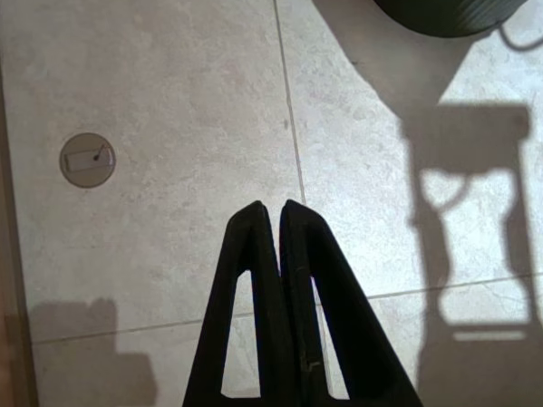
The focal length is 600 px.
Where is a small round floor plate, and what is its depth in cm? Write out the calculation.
Location: (86, 153)
Edges: (67, 180), (106, 141)
Span in pixels = sqrt((106 - 67)^2 + (180 - 141)^2) = 55 px
Physical span ≈ 5.8 cm
Distance from the camera = focal length * physical span / span in pixels = 600 * 5.8 / 55 = 63.3 cm
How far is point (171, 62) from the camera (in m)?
0.64
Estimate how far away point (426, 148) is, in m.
0.64
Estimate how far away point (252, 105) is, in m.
0.64
